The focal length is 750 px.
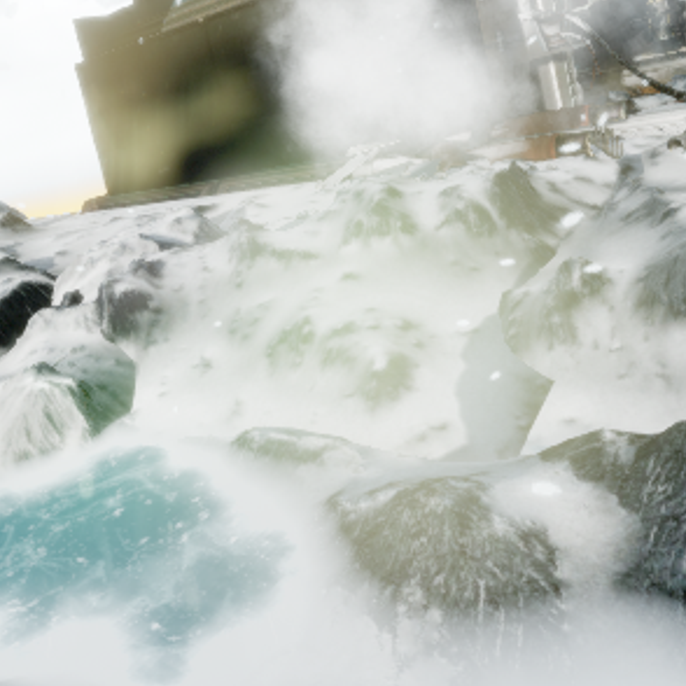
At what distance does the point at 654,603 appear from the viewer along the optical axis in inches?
139

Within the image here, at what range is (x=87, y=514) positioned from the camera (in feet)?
17.9

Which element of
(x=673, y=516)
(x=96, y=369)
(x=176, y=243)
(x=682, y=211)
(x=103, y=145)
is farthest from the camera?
(x=103, y=145)

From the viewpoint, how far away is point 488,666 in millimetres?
3461

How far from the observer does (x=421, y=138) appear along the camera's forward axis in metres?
10.1

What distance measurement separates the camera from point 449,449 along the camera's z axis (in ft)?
15.8

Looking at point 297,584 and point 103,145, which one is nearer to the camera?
point 297,584

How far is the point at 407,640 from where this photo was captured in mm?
3549

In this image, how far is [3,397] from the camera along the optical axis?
19.7 feet

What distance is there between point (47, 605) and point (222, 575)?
105cm

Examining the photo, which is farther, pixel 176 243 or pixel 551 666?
pixel 176 243

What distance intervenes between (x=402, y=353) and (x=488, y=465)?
1.12 metres

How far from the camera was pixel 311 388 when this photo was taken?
5.61 meters

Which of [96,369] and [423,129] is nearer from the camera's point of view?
[96,369]

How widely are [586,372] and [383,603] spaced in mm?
2163

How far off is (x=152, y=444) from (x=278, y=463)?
1.29 meters

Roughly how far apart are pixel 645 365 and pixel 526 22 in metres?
5.46

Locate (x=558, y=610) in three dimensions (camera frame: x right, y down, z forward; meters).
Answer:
(0.81, 1.03, 3.57)

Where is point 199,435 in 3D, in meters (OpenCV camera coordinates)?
(-1.09, 0.66, 5.72)

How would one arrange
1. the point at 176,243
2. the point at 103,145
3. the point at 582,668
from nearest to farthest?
the point at 582,668 → the point at 176,243 → the point at 103,145

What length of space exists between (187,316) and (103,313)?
32.7 inches

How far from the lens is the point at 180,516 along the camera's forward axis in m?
5.20

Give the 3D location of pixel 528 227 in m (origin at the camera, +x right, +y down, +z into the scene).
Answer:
(1.46, -0.99, 6.48)
